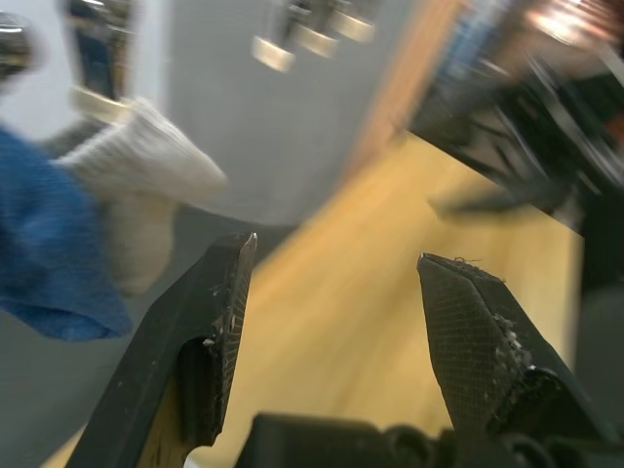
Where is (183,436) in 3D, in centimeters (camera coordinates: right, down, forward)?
(-2.2, 3.5, 6.5)

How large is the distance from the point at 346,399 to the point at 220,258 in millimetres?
220

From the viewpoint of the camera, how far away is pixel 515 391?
0.062 metres

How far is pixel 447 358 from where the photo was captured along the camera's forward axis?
0.084 m

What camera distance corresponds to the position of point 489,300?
73 mm

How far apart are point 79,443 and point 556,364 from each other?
0.073m

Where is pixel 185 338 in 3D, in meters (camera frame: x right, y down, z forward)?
(-0.020, 0.017, 0.061)

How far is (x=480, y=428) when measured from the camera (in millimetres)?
69

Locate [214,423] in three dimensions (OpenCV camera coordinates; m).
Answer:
(-0.018, 0.036, 0.070)

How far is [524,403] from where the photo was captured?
62 mm

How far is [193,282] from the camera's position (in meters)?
0.074

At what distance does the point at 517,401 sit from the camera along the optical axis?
0.062 meters

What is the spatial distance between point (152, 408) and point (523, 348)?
58 mm

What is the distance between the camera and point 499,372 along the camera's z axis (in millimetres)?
65

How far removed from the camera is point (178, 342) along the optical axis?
0.061m

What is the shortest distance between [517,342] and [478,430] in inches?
0.76
